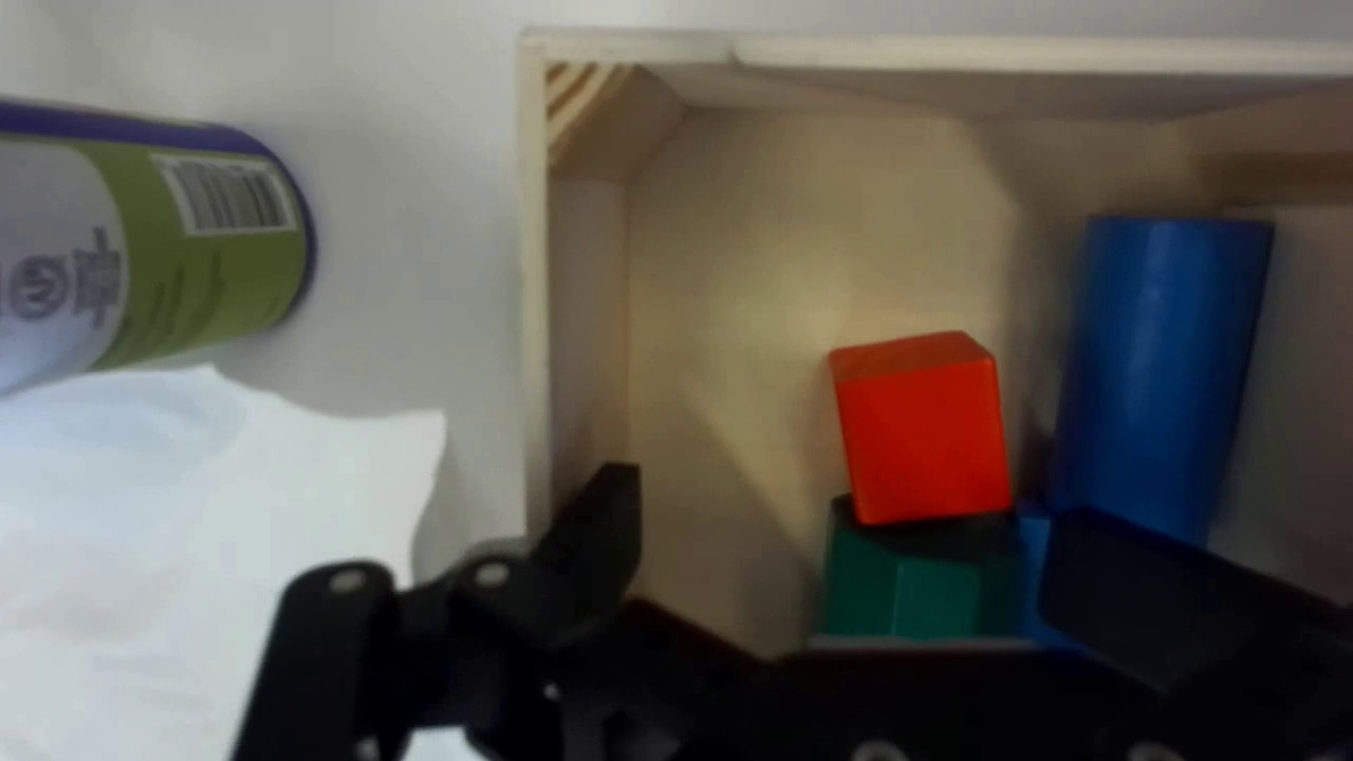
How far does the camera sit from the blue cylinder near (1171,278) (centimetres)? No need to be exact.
14 centimetres
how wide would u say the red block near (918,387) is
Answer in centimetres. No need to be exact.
3 centimetres
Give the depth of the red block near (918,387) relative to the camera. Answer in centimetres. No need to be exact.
15 centimetres
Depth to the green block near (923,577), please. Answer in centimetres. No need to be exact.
15 centimetres
